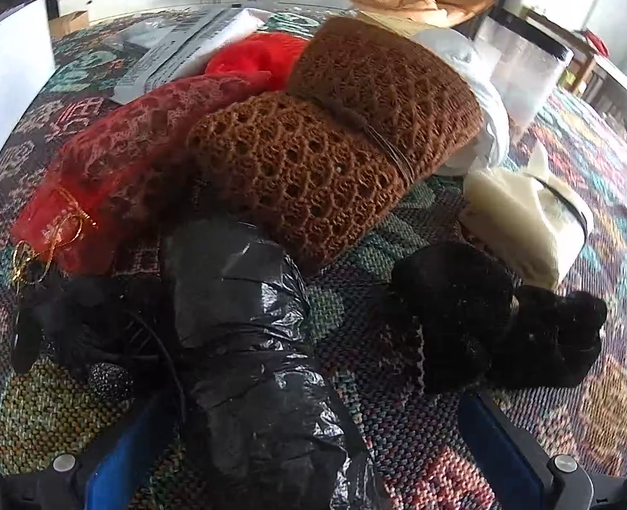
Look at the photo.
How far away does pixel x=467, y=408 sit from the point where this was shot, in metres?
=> 0.095
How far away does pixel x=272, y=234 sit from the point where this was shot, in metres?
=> 0.118
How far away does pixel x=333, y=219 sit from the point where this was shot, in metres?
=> 0.119
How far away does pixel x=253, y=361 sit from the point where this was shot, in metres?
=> 0.083
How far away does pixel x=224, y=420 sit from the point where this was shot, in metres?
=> 0.074
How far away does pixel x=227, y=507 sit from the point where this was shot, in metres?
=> 0.063
